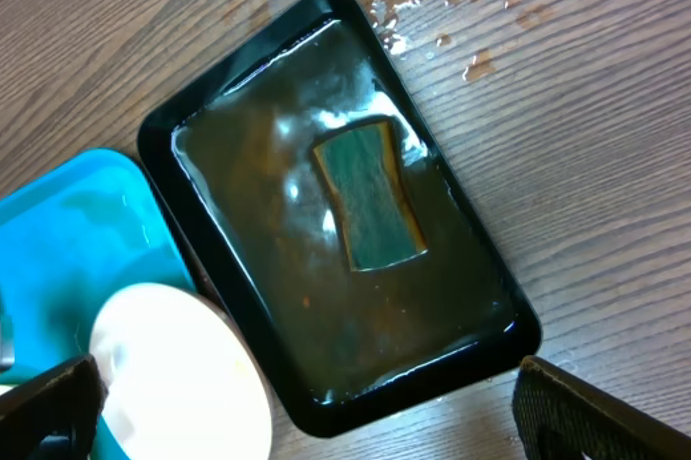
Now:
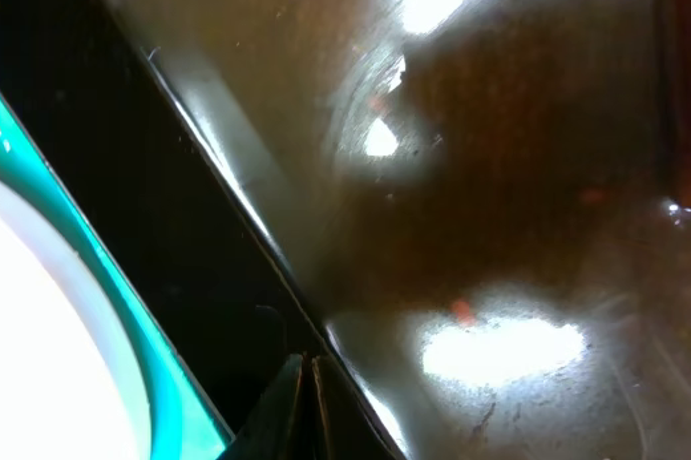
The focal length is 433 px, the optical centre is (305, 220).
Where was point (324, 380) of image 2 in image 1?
on the gripper
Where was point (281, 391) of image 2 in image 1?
on the gripper
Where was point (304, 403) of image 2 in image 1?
on the gripper
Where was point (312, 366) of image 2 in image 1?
on the gripper
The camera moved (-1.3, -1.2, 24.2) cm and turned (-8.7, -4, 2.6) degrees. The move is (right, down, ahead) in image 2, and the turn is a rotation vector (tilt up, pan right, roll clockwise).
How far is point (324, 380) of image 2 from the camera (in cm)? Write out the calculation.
Match in image 1: it moves with the camera, so can't triangulate
Estimated depth ≈ 7.8 cm
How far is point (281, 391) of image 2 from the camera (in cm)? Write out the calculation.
Match in image 1: it moves with the camera, so can't triangulate
Estimated depth ≈ 7.4 cm
